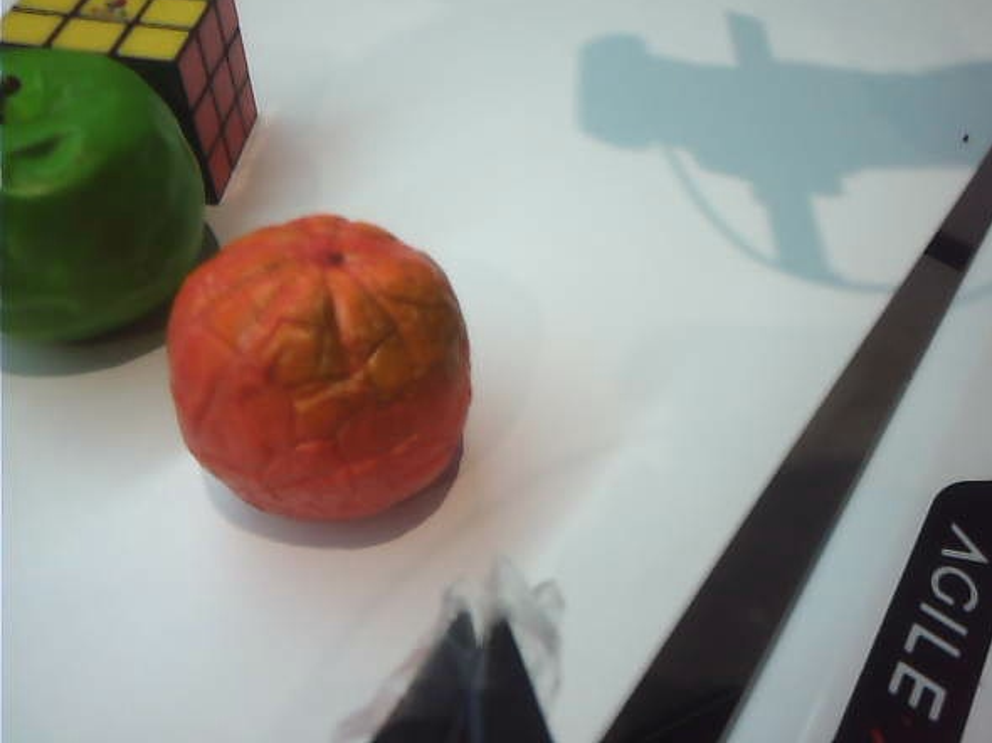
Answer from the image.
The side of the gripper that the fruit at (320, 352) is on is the left.
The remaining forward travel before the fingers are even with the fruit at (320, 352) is 73 millimeters.
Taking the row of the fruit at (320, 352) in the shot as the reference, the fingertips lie below it.
